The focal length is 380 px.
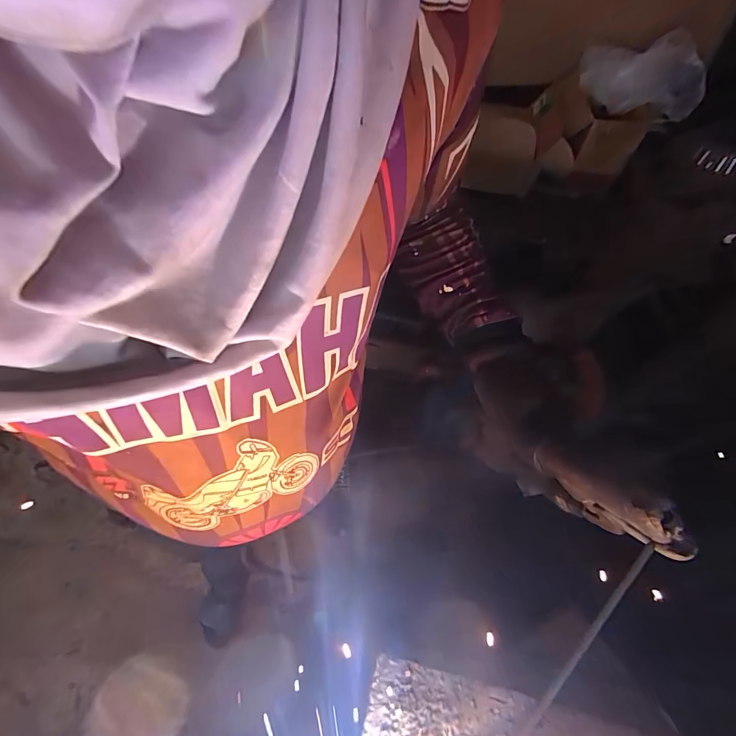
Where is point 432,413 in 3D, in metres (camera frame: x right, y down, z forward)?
(0.206, 0.143, 1.204)

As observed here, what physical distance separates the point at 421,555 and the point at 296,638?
386 mm

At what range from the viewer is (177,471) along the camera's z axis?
0.250 m

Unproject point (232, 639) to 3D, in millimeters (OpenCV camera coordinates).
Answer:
(-343, 691, 964)

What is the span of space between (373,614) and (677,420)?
85.2cm

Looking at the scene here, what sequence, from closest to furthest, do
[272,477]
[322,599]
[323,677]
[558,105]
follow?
[272,477] < [558,105] < [323,677] < [322,599]

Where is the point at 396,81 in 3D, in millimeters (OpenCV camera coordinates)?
(13, -129, 170)

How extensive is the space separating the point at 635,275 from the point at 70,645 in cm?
159.9

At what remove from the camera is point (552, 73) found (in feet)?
2.643

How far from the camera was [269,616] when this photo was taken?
100.4 cm

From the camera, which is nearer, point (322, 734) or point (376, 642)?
point (322, 734)

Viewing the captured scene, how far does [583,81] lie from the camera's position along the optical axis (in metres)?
0.758

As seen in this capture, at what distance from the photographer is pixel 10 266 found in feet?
0.379

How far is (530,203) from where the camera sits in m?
1.022

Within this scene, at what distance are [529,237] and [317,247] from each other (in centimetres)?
103.8

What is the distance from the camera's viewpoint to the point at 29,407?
157 mm

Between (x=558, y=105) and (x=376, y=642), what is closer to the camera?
(x=558, y=105)

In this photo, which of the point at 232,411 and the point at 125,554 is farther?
the point at 125,554

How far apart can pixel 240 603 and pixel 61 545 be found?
1.841 ft

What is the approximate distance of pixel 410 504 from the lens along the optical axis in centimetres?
116.5

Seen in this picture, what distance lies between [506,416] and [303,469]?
199mm

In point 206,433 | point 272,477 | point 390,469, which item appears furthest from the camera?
point 390,469

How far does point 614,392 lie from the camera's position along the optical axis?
2.766 ft
